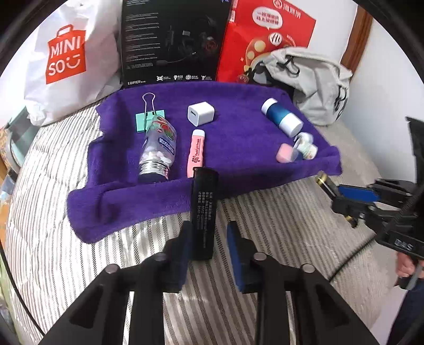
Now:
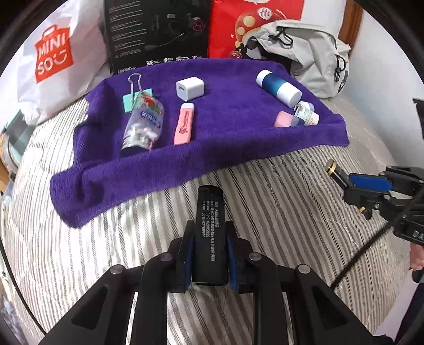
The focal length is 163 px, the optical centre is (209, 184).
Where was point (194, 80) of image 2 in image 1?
[205, 106]
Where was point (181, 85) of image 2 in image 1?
[193, 110]
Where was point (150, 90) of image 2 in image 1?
[162, 112]
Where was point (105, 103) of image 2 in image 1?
[118, 119]
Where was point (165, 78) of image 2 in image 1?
[176, 98]
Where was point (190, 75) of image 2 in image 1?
[201, 99]
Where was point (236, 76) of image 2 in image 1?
[242, 101]
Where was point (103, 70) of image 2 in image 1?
[113, 80]
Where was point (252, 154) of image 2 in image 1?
[255, 185]
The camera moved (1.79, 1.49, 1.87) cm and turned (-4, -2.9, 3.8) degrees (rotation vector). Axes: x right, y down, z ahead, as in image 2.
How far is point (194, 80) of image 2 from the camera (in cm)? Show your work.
Match in image 1: (205, 106)
Lens distortion: too large to triangulate
Estimated depth ≈ 18.8 cm
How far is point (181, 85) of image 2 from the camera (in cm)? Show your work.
Match in image 1: (193, 110)
Lens distortion: too large to triangulate
Estimated depth ≈ 18.6 cm
